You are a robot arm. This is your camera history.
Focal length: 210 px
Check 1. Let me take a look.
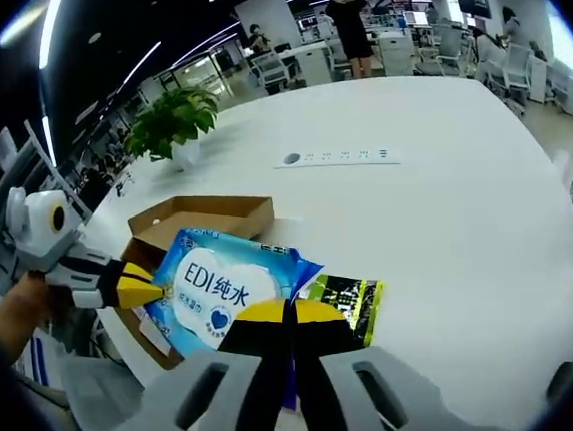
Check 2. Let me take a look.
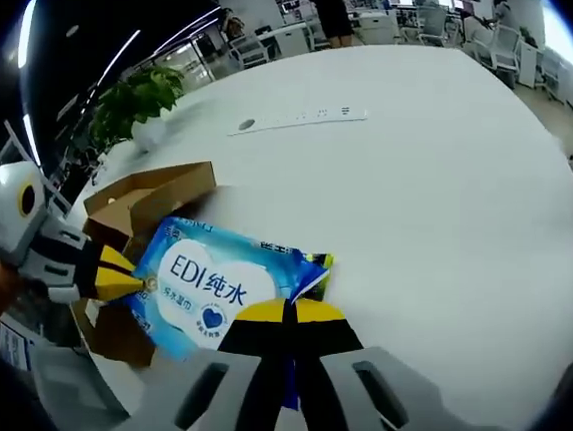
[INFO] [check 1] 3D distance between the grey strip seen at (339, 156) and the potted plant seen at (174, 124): 53 centimetres
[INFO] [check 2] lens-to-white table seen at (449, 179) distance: 19 centimetres
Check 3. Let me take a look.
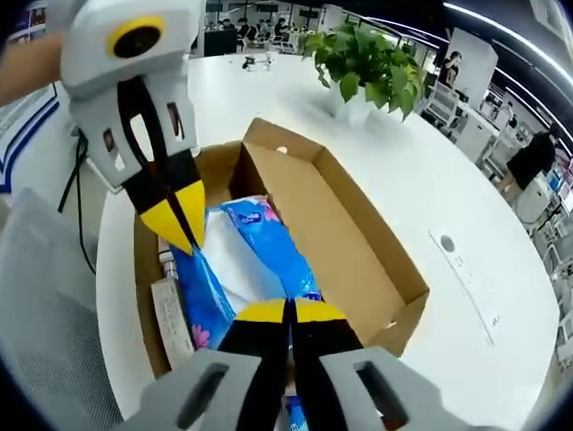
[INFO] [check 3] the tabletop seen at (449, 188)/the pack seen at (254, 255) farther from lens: the tabletop
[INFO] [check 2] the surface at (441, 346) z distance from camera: 11 centimetres
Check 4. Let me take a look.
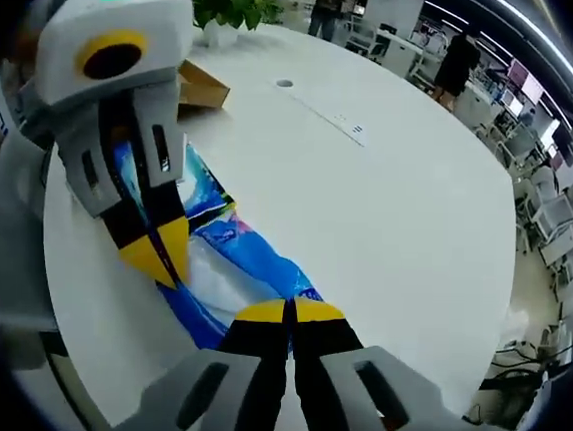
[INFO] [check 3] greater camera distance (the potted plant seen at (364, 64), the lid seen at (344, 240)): the potted plant
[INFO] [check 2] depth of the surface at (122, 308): 16 centimetres
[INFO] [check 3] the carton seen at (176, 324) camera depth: 15 centimetres
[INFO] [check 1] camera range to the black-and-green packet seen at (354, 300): 24 centimetres
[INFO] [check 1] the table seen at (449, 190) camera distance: 28 centimetres
